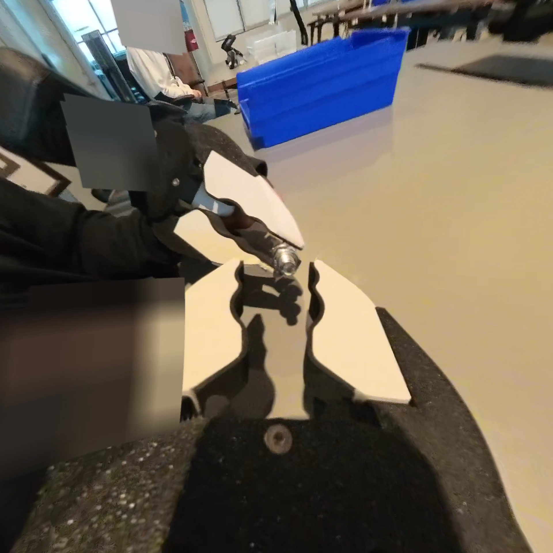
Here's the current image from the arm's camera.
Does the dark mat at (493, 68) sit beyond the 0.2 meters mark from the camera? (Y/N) Y.
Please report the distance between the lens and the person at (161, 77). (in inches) It's roughly 73.4 inches from the lens.
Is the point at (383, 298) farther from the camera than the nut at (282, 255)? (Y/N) Y.
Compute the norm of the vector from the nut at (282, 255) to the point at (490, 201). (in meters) ~0.243 meters
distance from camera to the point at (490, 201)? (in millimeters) 236 millimeters, roughly.
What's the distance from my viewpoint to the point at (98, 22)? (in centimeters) That's 419.5 centimeters.
